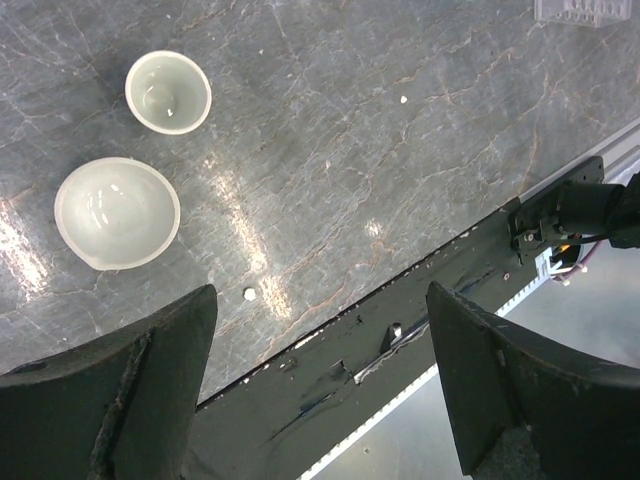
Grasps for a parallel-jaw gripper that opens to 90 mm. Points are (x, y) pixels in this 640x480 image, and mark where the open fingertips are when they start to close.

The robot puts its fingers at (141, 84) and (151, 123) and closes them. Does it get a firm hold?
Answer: No

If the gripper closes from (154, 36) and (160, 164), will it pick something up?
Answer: Yes

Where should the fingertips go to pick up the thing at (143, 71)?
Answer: [[114, 58], [204, 140]]

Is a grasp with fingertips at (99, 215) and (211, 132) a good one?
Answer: No

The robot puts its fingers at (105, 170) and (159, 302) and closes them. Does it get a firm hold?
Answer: No

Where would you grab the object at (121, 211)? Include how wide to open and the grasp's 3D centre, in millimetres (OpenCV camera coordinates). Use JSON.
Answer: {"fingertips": [[54, 256], [179, 173]], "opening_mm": 88, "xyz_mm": [-127, -18, 241]}

